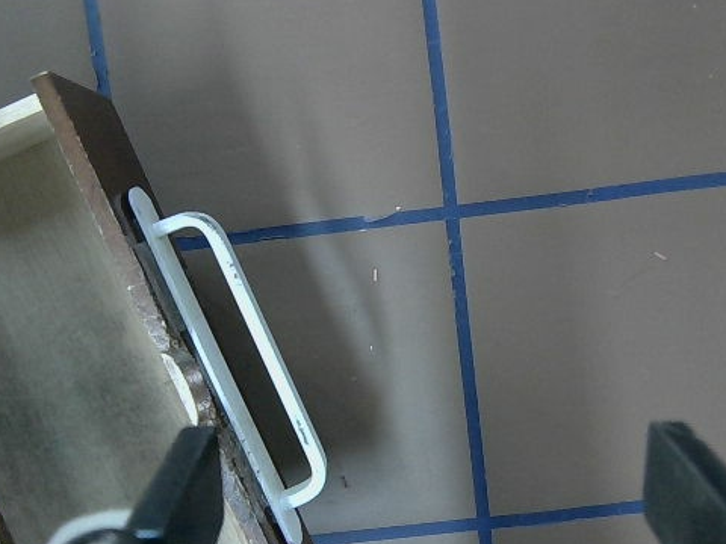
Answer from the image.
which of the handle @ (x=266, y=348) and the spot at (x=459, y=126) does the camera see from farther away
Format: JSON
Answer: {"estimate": "spot at (x=459, y=126)"}
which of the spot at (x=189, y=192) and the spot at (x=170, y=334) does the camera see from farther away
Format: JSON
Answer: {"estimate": "spot at (x=189, y=192)"}
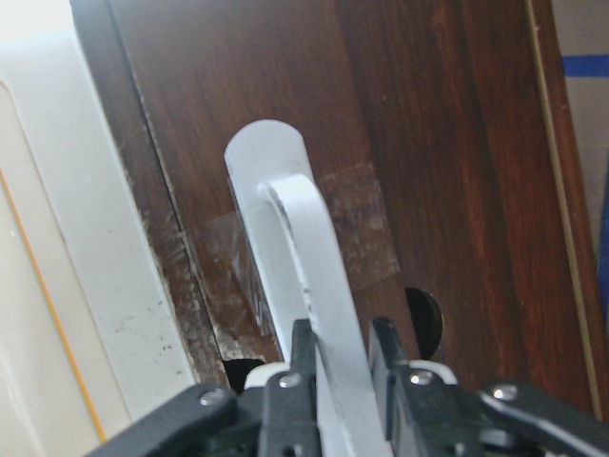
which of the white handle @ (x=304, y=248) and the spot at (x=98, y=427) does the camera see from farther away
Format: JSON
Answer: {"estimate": "spot at (x=98, y=427)"}
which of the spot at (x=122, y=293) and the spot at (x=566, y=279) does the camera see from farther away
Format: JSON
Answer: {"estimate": "spot at (x=566, y=279)"}
